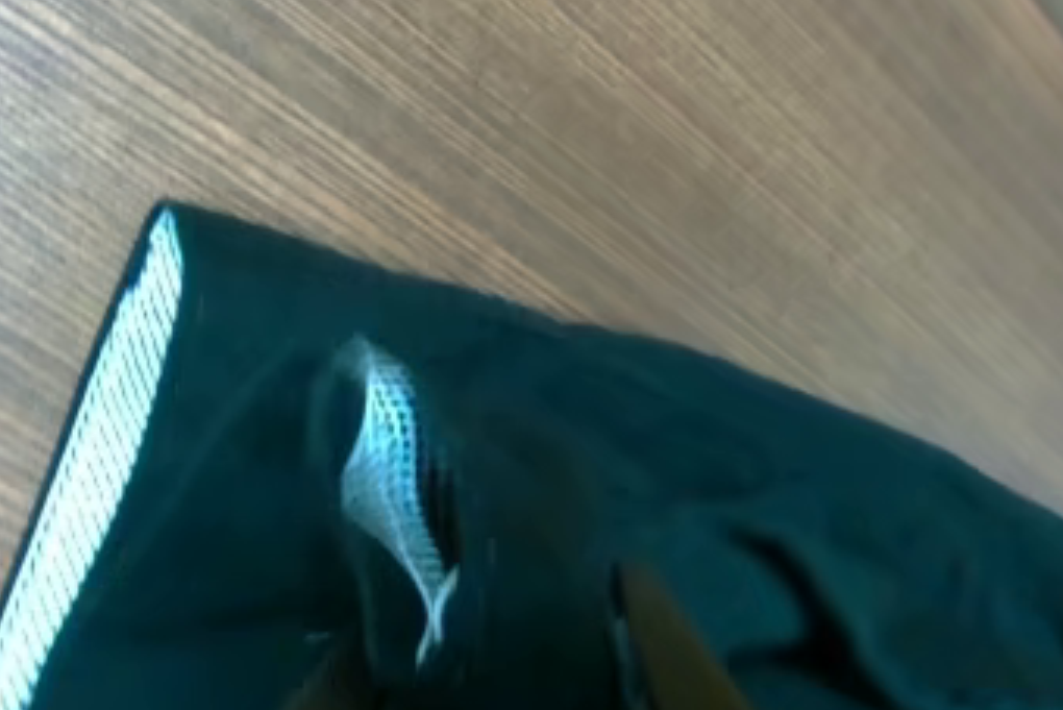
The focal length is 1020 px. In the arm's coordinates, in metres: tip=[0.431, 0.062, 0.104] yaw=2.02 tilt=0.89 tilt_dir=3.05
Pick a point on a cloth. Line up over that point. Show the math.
Cloth: at (977, 670)
Where the gripper would land: (196, 571)
Error right in the image ~ 0.238 m
Error up in the image ~ -0.032 m
Image right, in the arm's axes = (cos(yaw), sin(yaw)) = (cos(2.02), sin(2.02)) = (-0.434, 0.901)
Image up, in the arm's axes = (-sin(yaw), cos(yaw)) = (-0.901, -0.434)
Move = error right * image right + error up * image up = 0.238 * (-0.434, 0.901) + (-0.032) * (-0.901, -0.434) = (-0.074, 0.228) m
Target = tip + move = (0.431, 0.062) + (-0.074, 0.228) = (0.357, 0.290) m
Distance to move = sqrt((-0.074)**2 + 0.228**2) = 0.240 m
Lined up before the move (within 0.02 m)? 0.240 >= 0.02, so no
